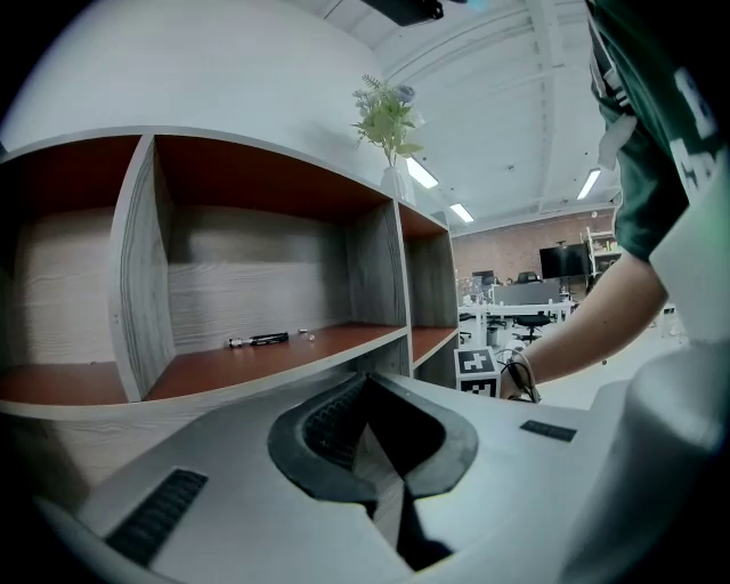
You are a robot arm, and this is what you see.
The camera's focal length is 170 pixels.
(1) in the picture how much farther away the point at (420, 143) is than the point at (250, 237)
Solution: ~1.558 m
(2) Find the distance between the point at (408, 273) and the camera.
Solution: ~0.517 m
(3) Relative to the camera, is the point at (350, 147) farther off than the point at (228, 326)?
Solution: yes
(4) Is the dark pen @ (256, 339) set back farther from the camera than the point at (414, 216)?
Solution: no
(5) Tell me how far into the scene the point at (244, 353) sits, measured from the camera.
Solution: ~0.181 m
(6) Estimate how far the dark pen @ (256, 339) lies from the point at (414, 216) in the physical scene.
Solution: ~0.364 m
